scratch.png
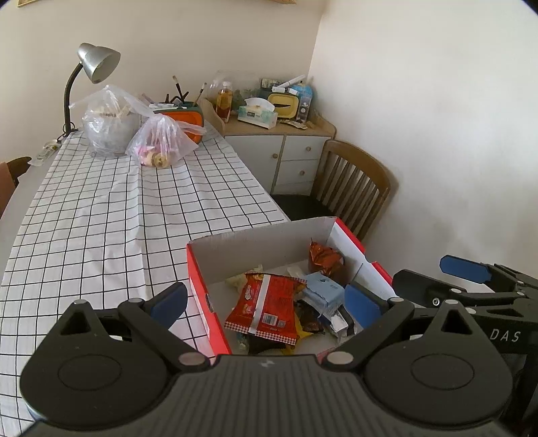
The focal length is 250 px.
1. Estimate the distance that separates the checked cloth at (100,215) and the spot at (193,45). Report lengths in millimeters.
about 903 millimeters
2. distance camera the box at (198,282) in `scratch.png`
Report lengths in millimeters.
about 311 millimeters
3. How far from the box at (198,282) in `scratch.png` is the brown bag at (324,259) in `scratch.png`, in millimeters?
about 233 millimeters
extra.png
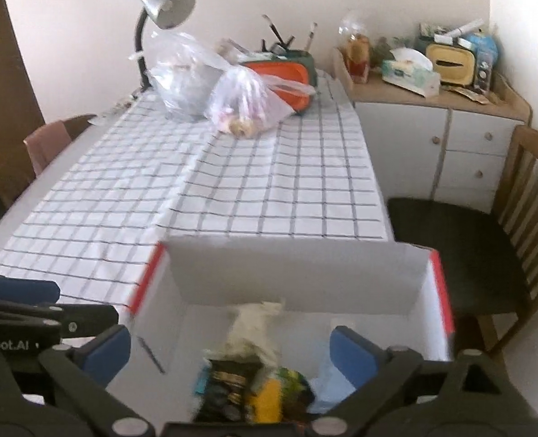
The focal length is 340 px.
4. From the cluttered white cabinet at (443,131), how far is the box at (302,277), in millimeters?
about 779 millimeters
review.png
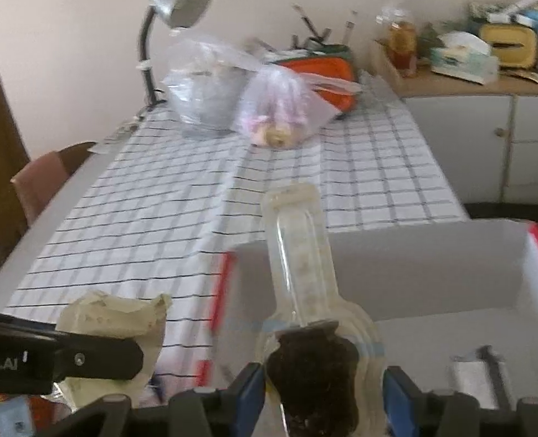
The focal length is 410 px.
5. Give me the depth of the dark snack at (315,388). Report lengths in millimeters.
about 129 millimeters
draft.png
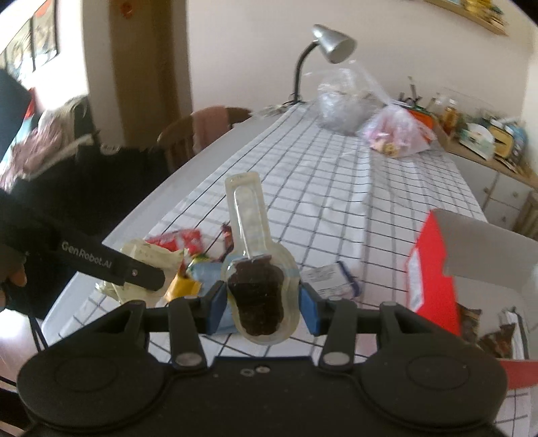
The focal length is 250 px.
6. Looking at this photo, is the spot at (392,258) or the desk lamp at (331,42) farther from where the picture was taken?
the desk lamp at (331,42)
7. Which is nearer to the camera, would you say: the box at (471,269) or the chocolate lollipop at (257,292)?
the chocolate lollipop
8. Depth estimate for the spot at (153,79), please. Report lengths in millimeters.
about 2106 millimeters
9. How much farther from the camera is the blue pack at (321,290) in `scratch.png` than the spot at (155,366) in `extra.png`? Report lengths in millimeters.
61 millimeters
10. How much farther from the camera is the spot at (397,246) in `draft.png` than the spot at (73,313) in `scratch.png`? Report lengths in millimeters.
315 millimeters
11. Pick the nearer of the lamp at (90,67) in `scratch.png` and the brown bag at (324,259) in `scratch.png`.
the brown bag
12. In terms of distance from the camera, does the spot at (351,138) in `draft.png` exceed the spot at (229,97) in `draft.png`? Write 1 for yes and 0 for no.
0
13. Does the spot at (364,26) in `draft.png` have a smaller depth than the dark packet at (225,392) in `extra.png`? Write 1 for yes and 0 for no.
0
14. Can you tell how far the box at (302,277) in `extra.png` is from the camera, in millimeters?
about 345 millimeters
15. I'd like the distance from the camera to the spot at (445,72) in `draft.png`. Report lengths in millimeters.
about 768 millimeters
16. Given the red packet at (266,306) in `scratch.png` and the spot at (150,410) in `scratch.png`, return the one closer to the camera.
the spot at (150,410) in `scratch.png`
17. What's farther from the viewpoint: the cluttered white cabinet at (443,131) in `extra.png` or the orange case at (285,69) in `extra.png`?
the cluttered white cabinet
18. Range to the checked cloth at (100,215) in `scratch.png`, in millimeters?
about 497 millimeters
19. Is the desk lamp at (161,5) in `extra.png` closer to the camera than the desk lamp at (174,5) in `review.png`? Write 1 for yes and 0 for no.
1
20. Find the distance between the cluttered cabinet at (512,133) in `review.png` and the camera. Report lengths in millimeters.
about 909 millimeters
